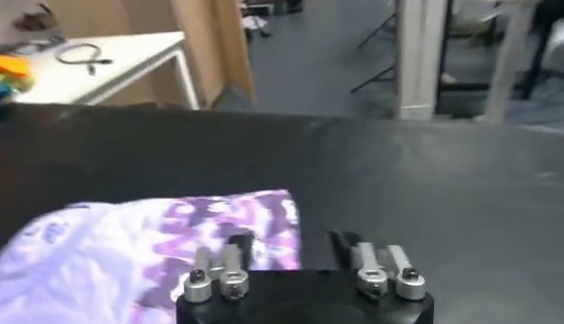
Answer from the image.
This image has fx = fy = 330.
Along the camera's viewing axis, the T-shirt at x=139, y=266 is 27.7 cm out.
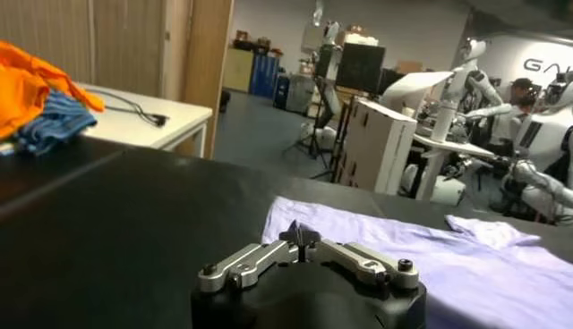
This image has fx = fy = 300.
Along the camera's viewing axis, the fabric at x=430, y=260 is 40.9 cm out.
